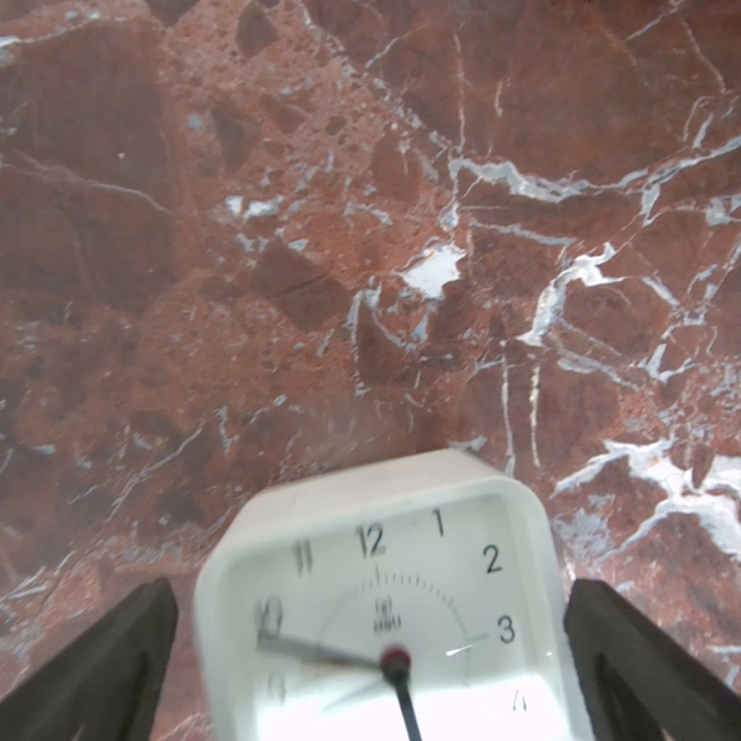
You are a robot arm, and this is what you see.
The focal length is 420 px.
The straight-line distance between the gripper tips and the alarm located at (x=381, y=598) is 0.7 centimetres.
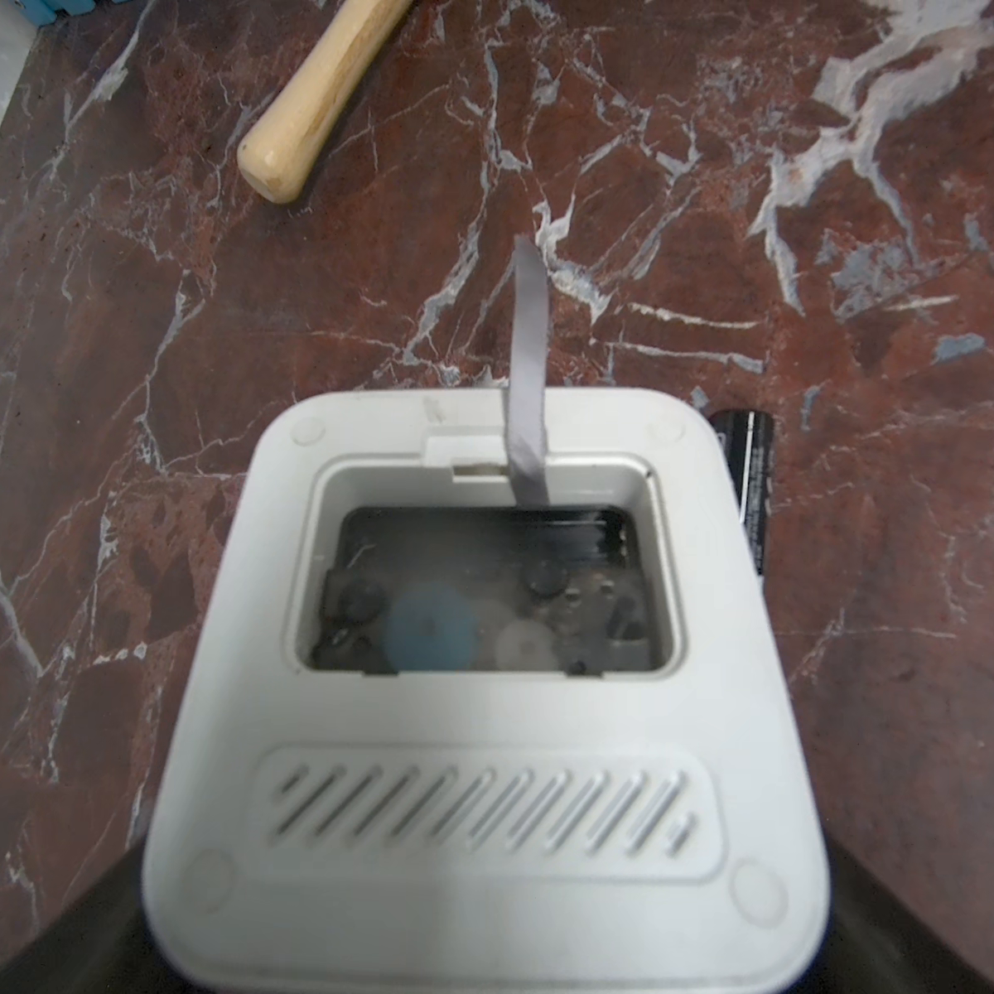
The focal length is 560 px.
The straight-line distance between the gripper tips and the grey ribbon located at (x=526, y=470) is 5.5 centimetres.
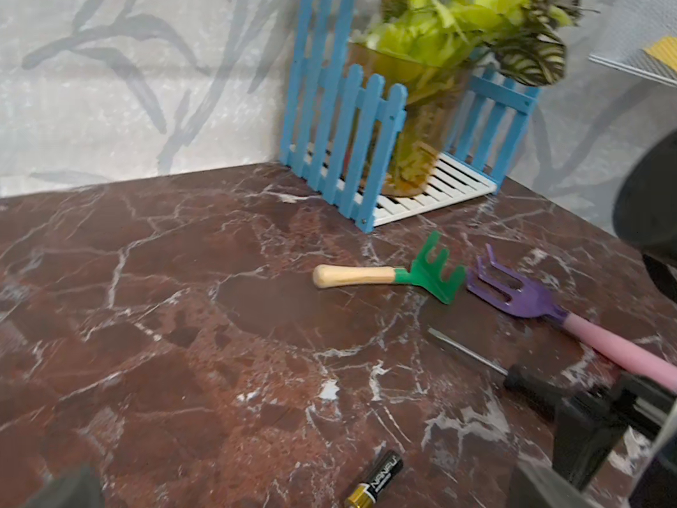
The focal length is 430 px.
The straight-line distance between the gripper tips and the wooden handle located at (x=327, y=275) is 33.0 centimetres.
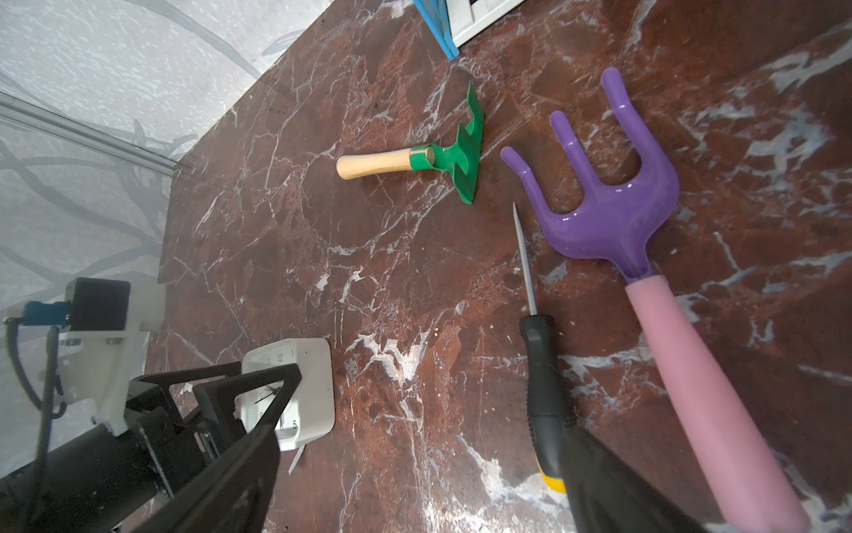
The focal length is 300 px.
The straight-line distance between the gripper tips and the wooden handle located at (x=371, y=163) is 23.8 centimetres.
